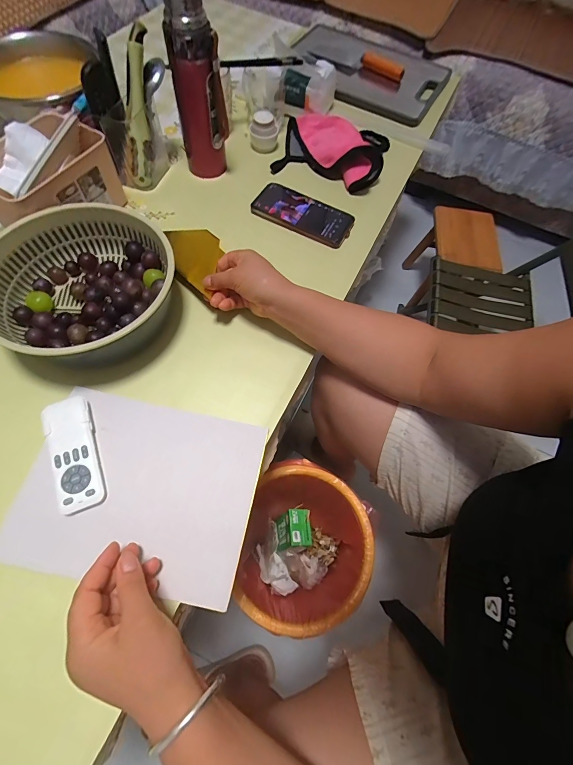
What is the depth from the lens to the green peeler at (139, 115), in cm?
49.8
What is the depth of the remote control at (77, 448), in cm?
36.7
